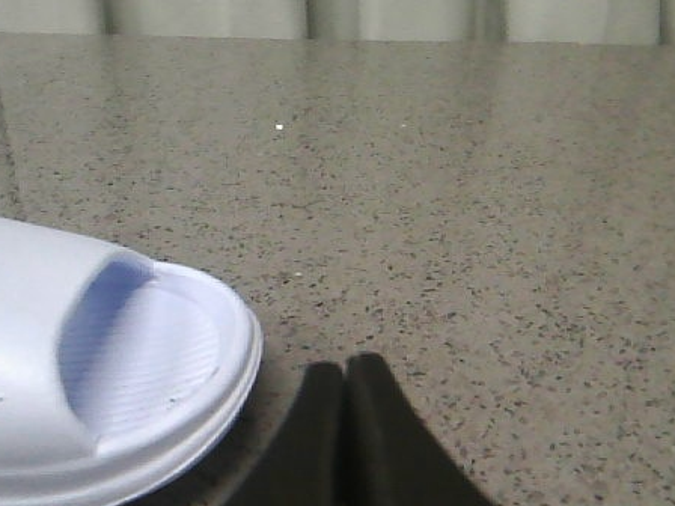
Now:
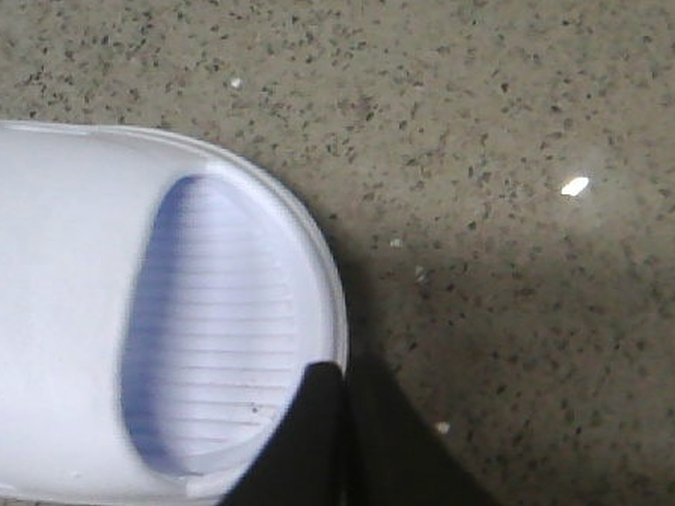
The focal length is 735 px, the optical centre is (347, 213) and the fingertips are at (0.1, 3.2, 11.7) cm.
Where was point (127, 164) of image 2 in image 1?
[87, 243]
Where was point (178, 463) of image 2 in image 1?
[96, 430]
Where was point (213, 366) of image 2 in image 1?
[138, 383]
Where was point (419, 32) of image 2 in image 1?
[324, 243]
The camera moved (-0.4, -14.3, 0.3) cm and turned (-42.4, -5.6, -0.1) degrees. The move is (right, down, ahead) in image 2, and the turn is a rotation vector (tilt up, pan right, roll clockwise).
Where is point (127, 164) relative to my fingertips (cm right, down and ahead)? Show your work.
Same point in image 1: (87, 243)
Lens distortion: small
With the camera's turn undone = (87, 243) rotated by (42.4, 5.6, 0.1) degrees = (105, -395)
Parallax in y = -395 - 164 = -559 px
Pixels from centre = -395 - 213 = -608 px
Depth = (focal length · move down - pixels from centre · move ahead) / parallax = (735 · (-14.3) - (-608) · 0.3) / (-559) = (-10510.5 - (-182.4)) / (-559) = -10328.1 / (-559) = 18.5 cm
Right of the camera = (x - centre x) · depth / focal length = (127 - 347) · 18.5 / 735 = -5.5 cm
Down from the camera = (y - centre y) · depth / focal length = (164 - 213) · 18.5 / 735 = -1.2 cm
Offset = (right, down, depth) - fingertips = (-5.5, -1.2, 18.5) - (0.1, 3.2, 11.7) = (-5.6, -4.4, 6.8) cm
If I closed now, would that point be between the fingertips? no
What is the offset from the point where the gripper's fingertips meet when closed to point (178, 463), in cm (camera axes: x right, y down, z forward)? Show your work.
Same point in image 1: (96, 430)
Lens distortion: small
With the camera's turn undone = (96, 430) rotated by (42.4, 5.6, 0.1) degrees = (163, -144)
Parallax in y = -144 - 463 = -607 px
Pixels from centre = -144 - 213 = -357 px
Depth = (focal length · move down - pixels from centre · move ahead) / parallax = (735 · (-14.3) - (-357) · 0.3) / (-607) = (-10510.5 - (-107.1)) / (-607) = -10403.4 / (-607) = 17.1 cm
Right of the camera = (x - centre x) · depth / focal length = (178 - 347) · 17.1 / 735 = -3.9 cm
Down from the camera = (y - centre y) · depth / focal length = (463 - 213) · 17.1 / 735 = 5.8 cm
Offset = (right, down, depth) - fingertips = (-3.9, 5.8, 17.1) - (0.1, 3.2, 11.7) = (-4.0, 2.6, 5.4) cm
If I closed now, would that point be between the fingertips? no
